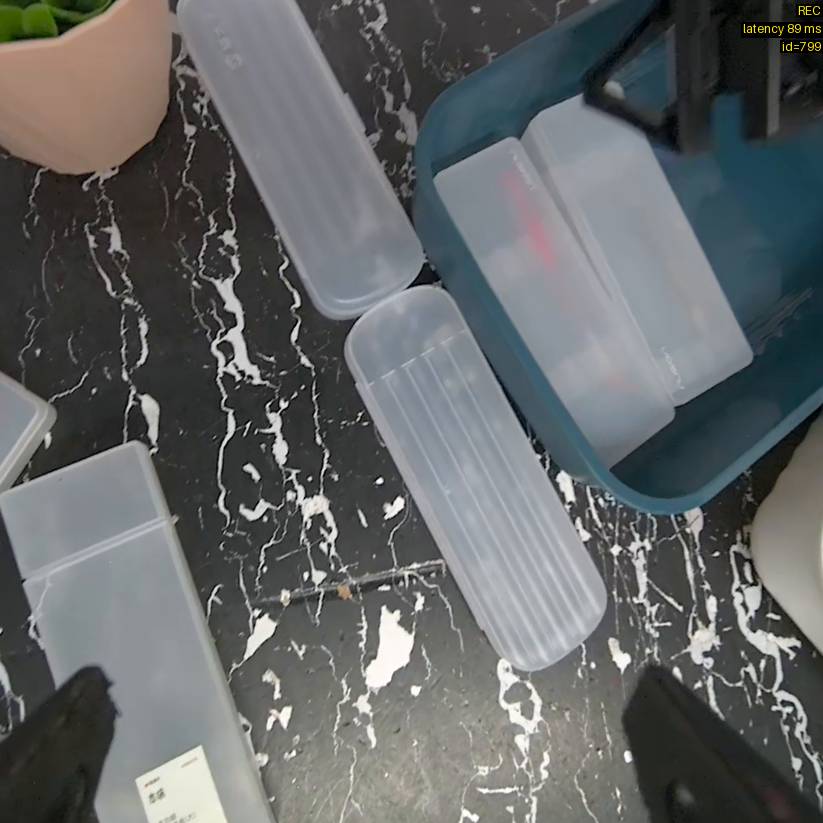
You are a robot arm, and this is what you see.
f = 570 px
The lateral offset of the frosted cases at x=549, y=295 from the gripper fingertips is 0.105 meters to the right.
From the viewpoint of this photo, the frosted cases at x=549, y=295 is 0.345 meters away.
